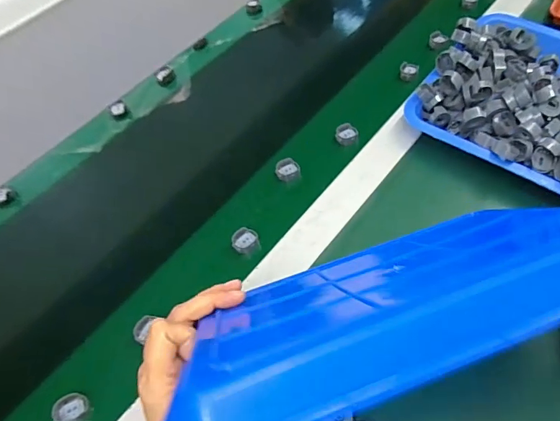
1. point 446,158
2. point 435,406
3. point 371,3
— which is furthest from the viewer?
point 371,3

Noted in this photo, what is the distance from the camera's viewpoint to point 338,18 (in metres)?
1.387

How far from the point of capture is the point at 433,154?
0.526 m

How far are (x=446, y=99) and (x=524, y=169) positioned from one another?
5.19 inches

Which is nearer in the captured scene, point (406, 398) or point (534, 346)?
point (534, 346)

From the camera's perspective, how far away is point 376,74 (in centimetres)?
62.1

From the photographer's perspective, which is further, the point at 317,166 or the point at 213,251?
the point at 317,166

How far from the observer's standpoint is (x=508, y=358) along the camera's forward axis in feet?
1.357

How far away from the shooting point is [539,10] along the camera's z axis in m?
0.616

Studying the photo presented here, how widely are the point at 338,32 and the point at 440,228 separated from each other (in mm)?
1175

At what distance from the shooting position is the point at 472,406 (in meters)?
0.427

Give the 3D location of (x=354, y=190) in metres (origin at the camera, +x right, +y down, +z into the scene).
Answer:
(0.093, -0.023, 0.508)

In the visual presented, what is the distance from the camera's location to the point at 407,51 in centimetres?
65.0

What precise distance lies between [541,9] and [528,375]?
54.5 centimetres

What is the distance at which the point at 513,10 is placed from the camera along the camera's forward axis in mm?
661

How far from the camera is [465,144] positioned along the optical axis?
0.480 m

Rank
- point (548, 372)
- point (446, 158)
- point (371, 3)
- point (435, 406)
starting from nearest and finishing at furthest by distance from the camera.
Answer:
1. point (548, 372)
2. point (435, 406)
3. point (446, 158)
4. point (371, 3)

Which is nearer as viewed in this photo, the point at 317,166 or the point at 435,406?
the point at 435,406

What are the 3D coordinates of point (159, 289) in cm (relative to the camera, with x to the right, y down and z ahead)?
(-12.6, 8.7, 48.5)

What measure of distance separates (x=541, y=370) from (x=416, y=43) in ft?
1.634

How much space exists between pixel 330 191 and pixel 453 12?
41.6 centimetres

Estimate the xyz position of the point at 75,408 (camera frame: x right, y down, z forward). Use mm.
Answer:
(-187, 188, 427)
